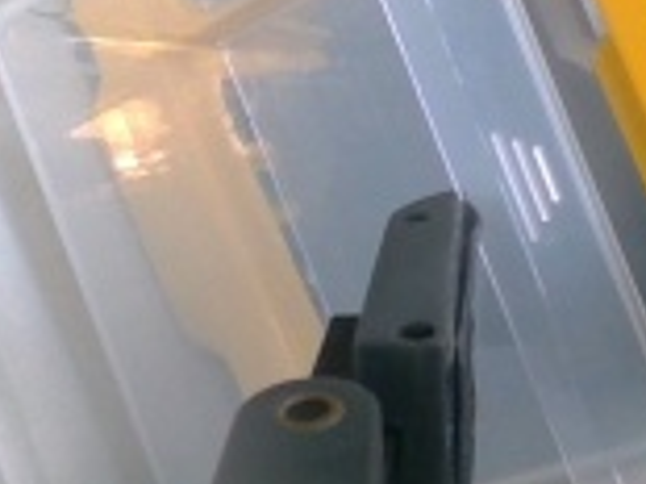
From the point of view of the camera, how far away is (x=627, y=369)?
83 millimetres

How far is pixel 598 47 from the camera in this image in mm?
161

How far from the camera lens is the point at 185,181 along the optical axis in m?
0.128

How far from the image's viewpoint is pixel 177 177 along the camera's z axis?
128 millimetres

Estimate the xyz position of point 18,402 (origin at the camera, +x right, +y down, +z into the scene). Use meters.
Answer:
(-0.049, 0.027, 0.163)

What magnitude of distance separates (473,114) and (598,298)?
2.2 cm

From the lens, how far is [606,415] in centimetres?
8.3

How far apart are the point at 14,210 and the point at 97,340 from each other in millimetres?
28

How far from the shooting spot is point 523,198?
8.9cm

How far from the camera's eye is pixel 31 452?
0.161m

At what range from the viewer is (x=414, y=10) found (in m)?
0.091

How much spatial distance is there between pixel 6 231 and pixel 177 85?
63 millimetres

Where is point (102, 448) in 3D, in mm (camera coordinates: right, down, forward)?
(-38, 37, 173)

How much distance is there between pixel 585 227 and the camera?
8.7 cm

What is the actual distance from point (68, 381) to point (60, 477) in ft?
0.057

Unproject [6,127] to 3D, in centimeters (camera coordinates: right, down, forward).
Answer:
(-5.8, -2.2, 18.3)
